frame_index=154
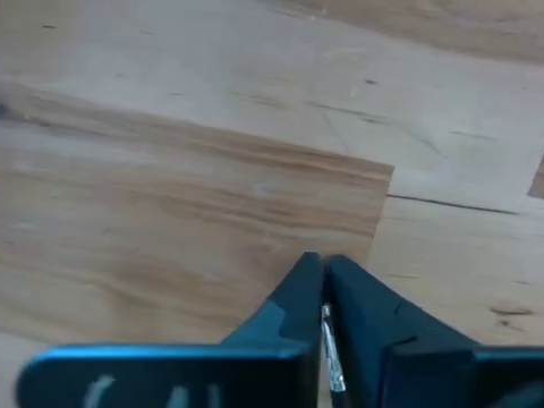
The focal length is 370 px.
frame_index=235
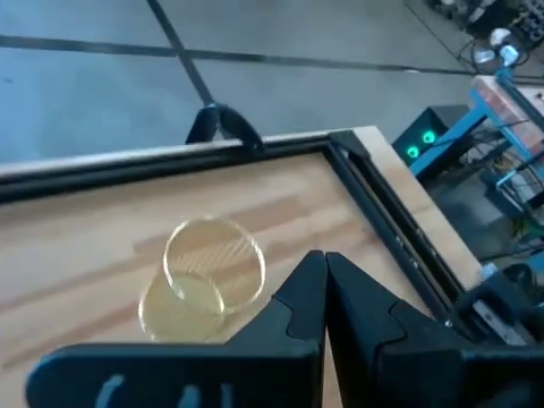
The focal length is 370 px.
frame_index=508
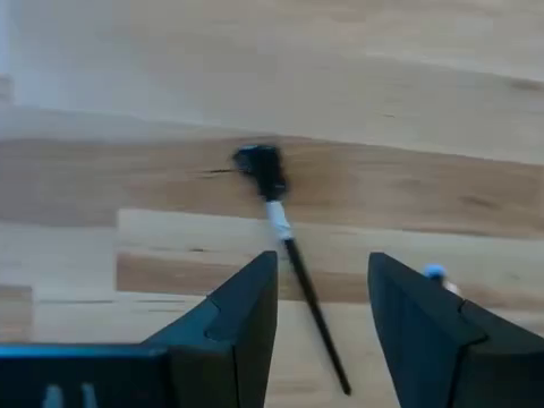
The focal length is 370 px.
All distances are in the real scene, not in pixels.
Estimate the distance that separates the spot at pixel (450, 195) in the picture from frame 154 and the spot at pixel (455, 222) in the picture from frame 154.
0.8 centimeters
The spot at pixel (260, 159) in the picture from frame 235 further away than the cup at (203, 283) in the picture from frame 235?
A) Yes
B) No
A) Yes
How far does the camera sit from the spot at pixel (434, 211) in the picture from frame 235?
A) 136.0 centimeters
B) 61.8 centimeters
B) 61.8 centimeters
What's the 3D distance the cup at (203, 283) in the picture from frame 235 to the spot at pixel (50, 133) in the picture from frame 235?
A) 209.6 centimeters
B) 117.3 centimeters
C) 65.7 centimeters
B) 117.3 centimeters
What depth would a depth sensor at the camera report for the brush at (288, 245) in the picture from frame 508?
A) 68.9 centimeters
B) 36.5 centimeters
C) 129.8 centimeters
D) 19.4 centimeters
D) 19.4 centimeters
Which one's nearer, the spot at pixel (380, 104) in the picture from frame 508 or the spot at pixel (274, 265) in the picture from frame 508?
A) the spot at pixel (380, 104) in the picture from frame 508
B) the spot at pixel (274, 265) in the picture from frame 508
B) the spot at pixel (274, 265) in the picture from frame 508
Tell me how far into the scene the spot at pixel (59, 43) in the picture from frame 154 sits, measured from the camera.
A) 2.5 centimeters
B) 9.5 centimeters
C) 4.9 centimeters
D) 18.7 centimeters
B) 9.5 centimeters
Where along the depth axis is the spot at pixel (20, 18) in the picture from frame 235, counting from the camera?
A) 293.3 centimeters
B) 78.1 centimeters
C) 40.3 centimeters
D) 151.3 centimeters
D) 151.3 centimeters
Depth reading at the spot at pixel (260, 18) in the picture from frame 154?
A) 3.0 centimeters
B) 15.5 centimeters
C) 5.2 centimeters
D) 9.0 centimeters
D) 9.0 centimeters
